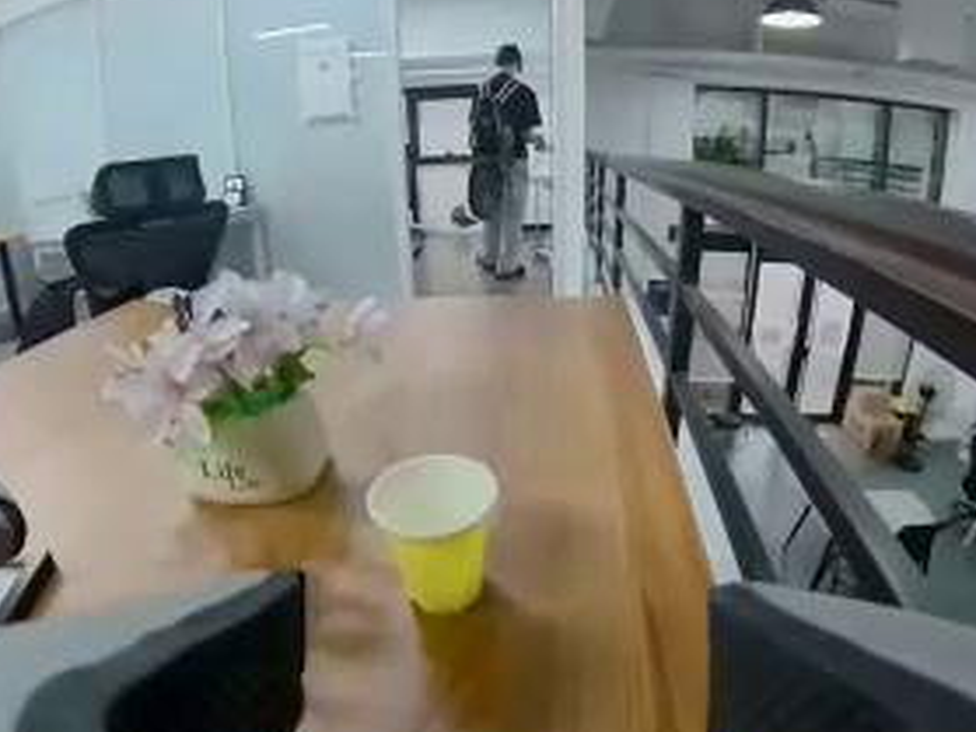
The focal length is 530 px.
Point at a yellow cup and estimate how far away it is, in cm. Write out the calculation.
Location: (432, 506)
Edge pixels: (432, 457), (432, 611)
Apparent size = 611 - 457 = 154 px
Physical size ≈ 9.5 cm
Depth = focal length × physical size / apparent size = 530 × 9.5 / 154 = 32.7 cm
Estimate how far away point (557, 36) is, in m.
2.66
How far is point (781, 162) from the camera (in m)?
5.42
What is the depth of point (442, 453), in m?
0.47
